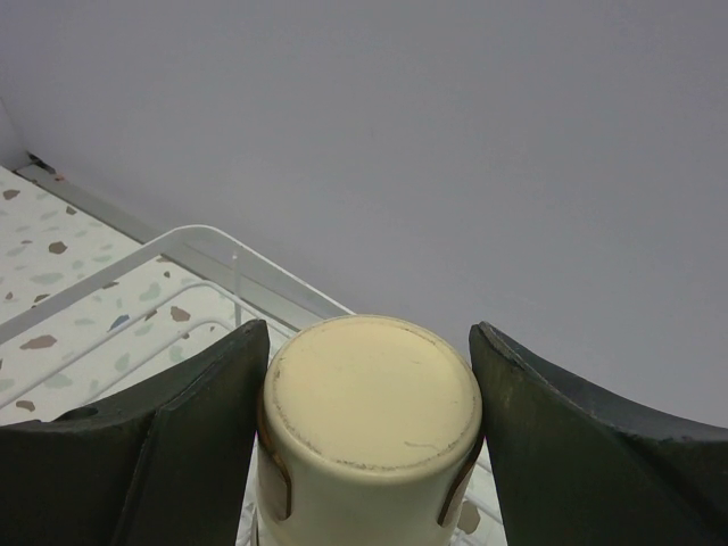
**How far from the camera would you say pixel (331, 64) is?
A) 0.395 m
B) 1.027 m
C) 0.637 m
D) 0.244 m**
D

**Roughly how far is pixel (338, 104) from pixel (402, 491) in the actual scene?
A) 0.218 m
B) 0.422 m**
A

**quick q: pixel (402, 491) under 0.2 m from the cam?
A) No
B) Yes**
B

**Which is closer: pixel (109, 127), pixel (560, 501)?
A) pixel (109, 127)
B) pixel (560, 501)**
B

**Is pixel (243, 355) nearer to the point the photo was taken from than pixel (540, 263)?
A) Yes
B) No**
A

